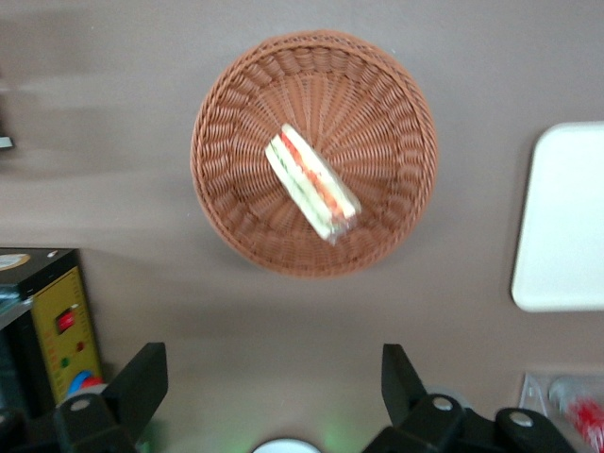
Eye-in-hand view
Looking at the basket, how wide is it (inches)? 11.4 inches
